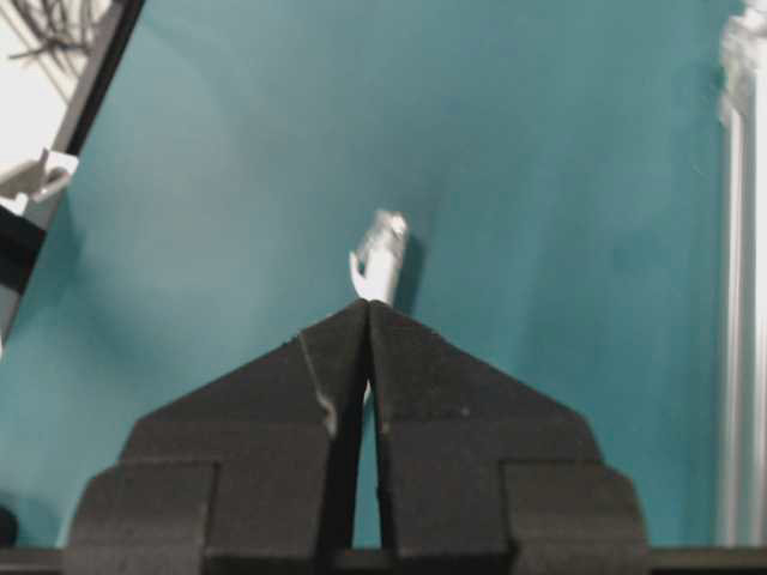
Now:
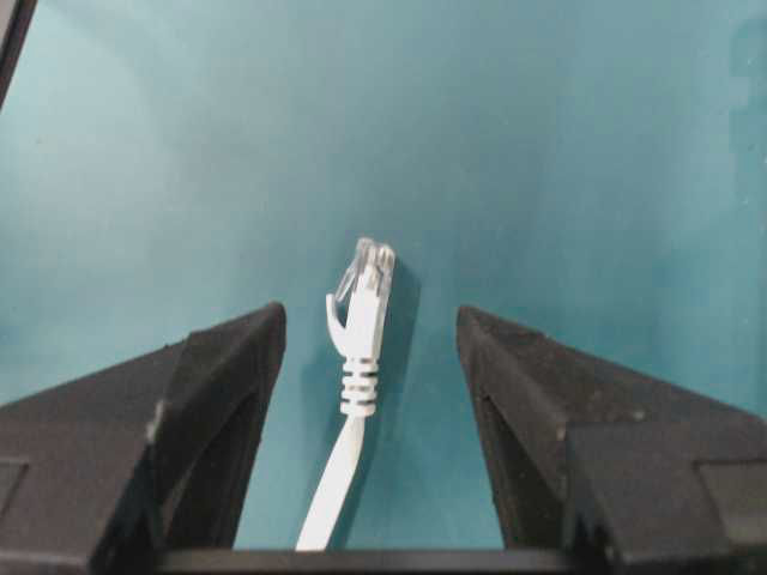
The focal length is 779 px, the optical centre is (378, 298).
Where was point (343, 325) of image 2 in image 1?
[363, 276]
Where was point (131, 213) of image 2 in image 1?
[198, 188]
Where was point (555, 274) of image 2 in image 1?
[529, 243]
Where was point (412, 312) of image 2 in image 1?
[417, 269]
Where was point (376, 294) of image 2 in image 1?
[390, 249]
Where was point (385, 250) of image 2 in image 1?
[398, 219]
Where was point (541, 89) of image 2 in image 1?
[522, 104]
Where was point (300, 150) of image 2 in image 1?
[334, 144]
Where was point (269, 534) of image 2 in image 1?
hidden
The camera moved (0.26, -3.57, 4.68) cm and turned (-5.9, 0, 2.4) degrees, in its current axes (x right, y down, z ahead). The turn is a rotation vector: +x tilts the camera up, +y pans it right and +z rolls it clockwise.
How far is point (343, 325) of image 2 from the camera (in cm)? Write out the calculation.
Same point in image 1: (363, 276)
Lens distortion: small
Corrected for the turn = (363, 276) rotated by (5.9, 0, -2.4) degrees = (360, 196)
Shift in y = 196 - 325 = -129 px
Pixels from centre = 196 - 298 = -102 px
Depth = (focal length * move down - pixels from centre * move ahead) / shift = (779 * (-3.57) - (-102) * 4.68) / (-129) = (-2781.03 - (-477.36)) / (-129) = -2303.67 / (-129) = 17.9 cm
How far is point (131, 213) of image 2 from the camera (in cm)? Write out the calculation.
Same point in image 1: (198, 188)
Lens distortion: small
Corrected for the turn = (198, 188) rotated by (5.9, 0, -2.4) degrees = (188, 113)
Shift in y = 113 - 213 = -100 px
Pixels from centre = 113 - 298 = -185 px
Depth = (focal length * move down - pixels from centre * move ahead) / shift = (779 * (-3.57) - (-185) * 4.68) / (-100) = (-2781.03 - (-865.8)) / (-100) = -1915.23 / (-100) = 19.2 cm
